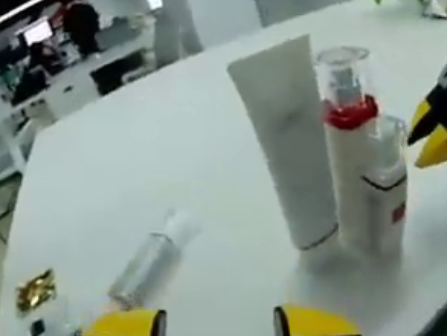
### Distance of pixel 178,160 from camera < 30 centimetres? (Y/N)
N

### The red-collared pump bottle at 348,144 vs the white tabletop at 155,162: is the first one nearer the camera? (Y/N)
Y

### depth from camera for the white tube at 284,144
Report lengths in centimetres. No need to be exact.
20 centimetres from the camera.

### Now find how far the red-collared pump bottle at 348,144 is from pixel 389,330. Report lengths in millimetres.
It comes to 141 millimetres.

